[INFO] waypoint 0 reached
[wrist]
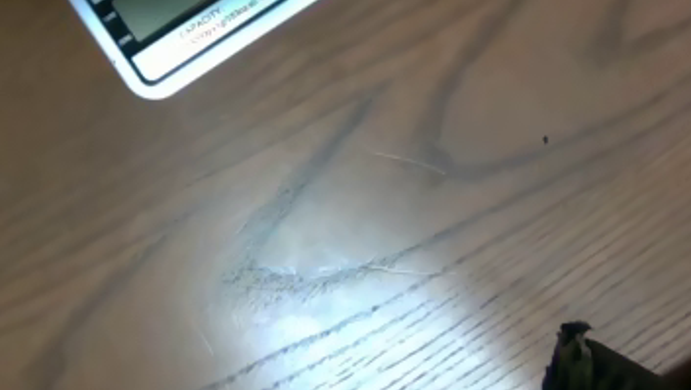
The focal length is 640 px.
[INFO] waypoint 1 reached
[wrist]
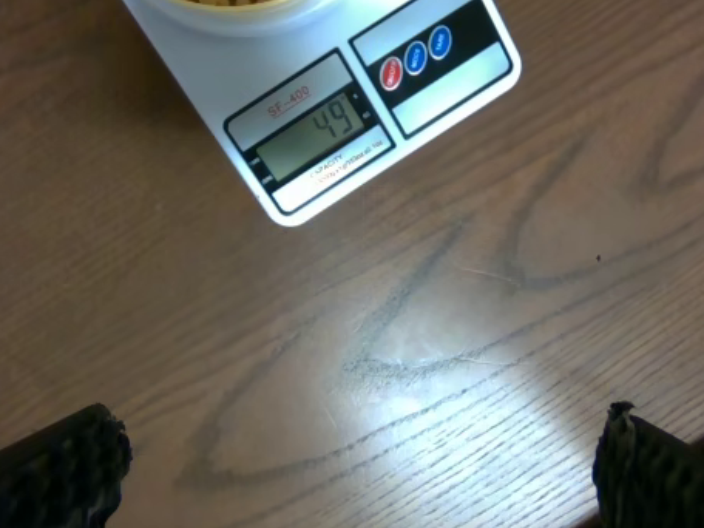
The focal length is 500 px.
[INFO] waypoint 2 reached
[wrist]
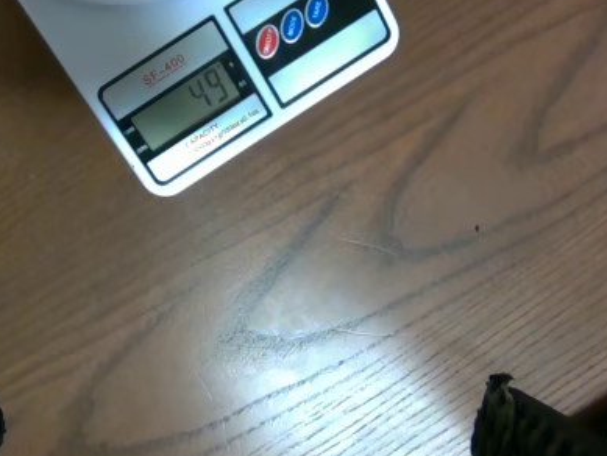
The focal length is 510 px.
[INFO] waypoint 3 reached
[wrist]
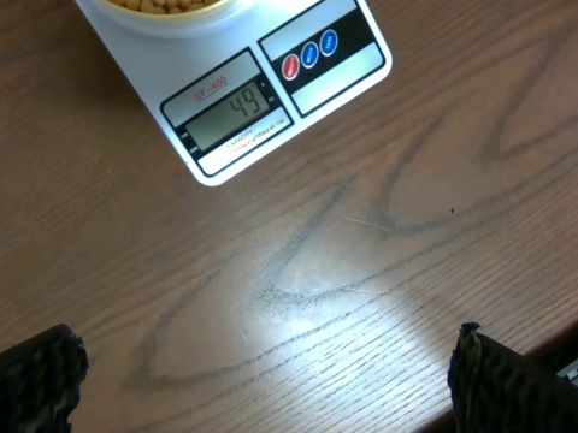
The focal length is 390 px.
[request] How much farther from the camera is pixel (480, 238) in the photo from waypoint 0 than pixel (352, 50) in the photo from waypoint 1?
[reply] 2.4 inches
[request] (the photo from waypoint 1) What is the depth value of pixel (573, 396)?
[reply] approx. 11.4 inches
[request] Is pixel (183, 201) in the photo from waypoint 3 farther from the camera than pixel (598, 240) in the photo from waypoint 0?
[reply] no
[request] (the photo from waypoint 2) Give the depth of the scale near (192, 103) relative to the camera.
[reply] approx. 9.6 inches
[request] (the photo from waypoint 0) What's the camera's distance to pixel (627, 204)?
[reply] approx. 12.4 inches
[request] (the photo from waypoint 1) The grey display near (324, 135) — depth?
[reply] approx. 9.8 inches
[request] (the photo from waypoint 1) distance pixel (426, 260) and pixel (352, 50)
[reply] approx. 4.5 inches
